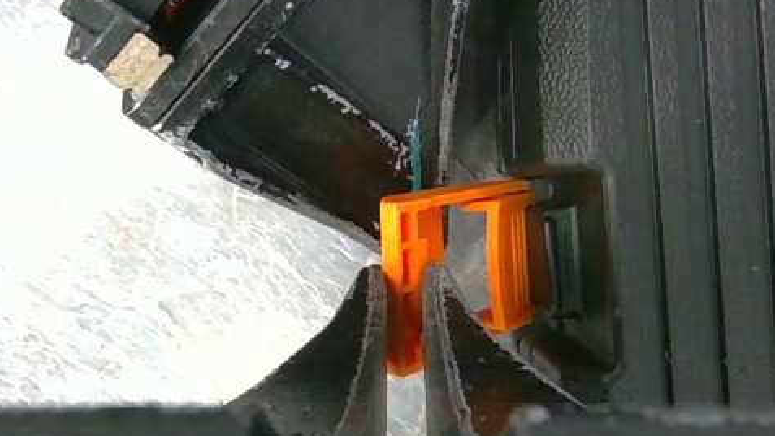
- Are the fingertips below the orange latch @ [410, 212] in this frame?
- yes
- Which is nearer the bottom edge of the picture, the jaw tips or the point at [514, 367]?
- the point at [514, 367]
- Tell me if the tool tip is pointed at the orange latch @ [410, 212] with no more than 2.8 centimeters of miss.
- yes
